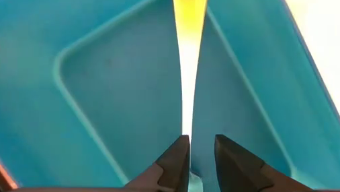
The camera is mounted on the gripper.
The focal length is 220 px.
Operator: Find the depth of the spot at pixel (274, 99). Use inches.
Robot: 5.7 inches
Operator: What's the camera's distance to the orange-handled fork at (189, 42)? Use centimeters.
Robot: 10.1 centimeters
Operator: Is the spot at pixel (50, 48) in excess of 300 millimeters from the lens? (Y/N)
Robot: N
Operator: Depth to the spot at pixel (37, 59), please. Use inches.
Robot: 5.7 inches
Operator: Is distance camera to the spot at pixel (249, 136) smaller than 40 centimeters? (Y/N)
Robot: Y
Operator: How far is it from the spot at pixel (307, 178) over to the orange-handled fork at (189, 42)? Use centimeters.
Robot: 13.3 centimeters
